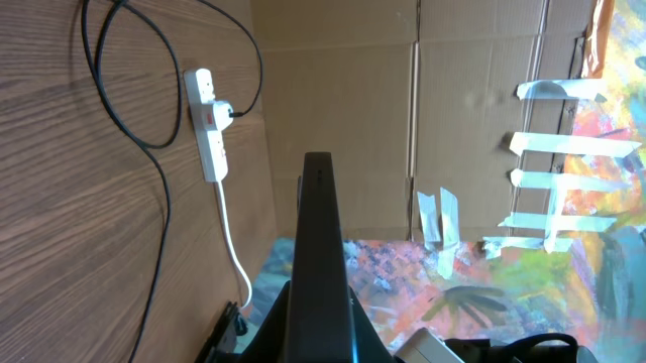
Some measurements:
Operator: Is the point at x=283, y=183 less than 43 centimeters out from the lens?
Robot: No
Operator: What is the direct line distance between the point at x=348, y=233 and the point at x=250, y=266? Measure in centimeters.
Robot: About 36 centimeters
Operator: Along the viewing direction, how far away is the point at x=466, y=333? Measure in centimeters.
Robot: About 116 centimeters
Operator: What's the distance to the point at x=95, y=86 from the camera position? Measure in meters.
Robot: About 0.38 meters
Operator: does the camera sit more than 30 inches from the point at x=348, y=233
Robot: Yes
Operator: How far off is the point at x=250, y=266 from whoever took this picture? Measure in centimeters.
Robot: About 86 centimeters
